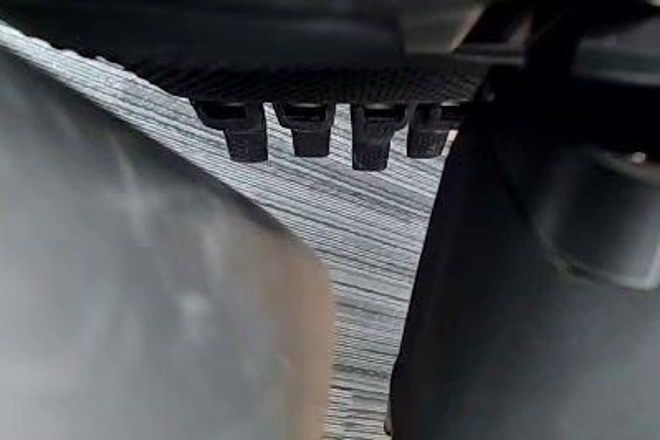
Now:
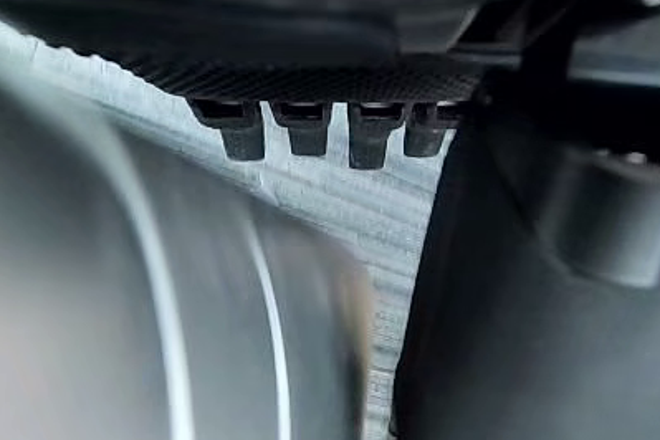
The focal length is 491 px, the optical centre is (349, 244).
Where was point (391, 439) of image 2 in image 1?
on the gripper
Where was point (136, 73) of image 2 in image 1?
on the gripper
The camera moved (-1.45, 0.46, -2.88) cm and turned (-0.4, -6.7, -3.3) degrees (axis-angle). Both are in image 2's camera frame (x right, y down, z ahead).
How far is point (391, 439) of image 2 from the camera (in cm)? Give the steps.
In image 1: it moves with the camera, so can't triangulate
Depth ≈ 7.5 cm
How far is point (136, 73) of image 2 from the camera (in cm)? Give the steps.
In image 1: it moves with the camera, so can't triangulate
Depth ≈ 7.5 cm
